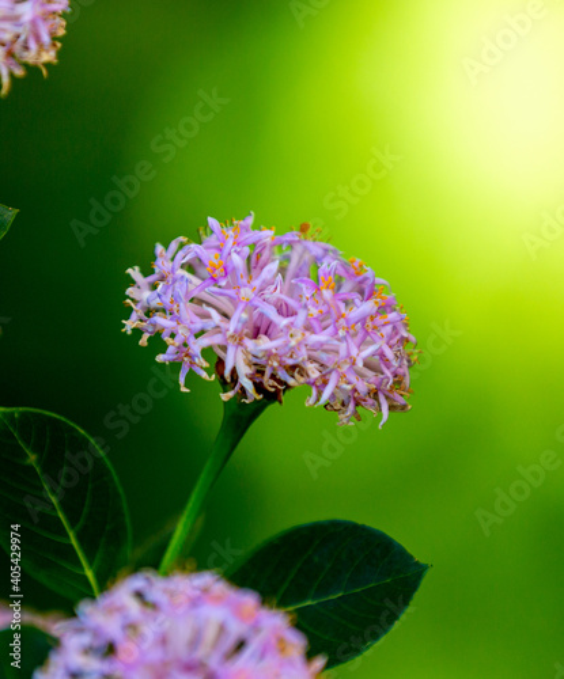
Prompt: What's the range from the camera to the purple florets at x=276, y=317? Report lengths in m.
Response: 0.194

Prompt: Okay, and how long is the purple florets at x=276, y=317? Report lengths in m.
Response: 0.047

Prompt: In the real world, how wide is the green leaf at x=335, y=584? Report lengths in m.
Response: 0.025

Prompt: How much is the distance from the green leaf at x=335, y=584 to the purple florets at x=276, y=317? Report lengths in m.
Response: 0.041

